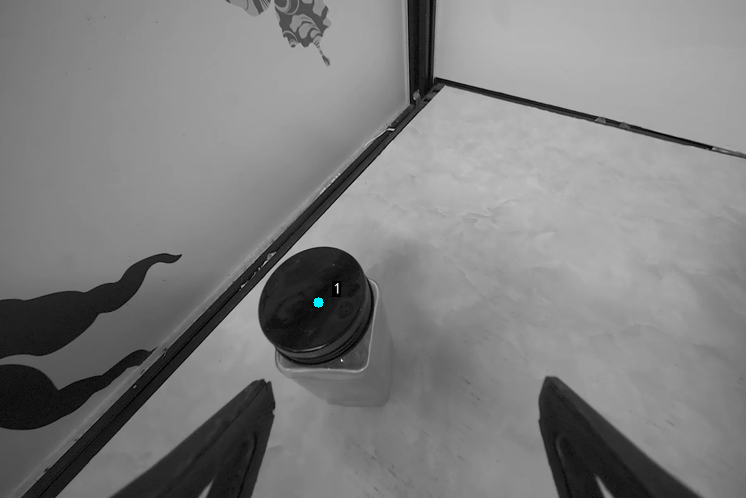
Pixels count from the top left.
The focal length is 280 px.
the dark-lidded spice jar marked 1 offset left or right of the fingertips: 0.030 metres to the left
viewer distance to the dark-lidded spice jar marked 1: 0.105 metres
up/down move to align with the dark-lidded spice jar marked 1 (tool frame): 0.020 metres up
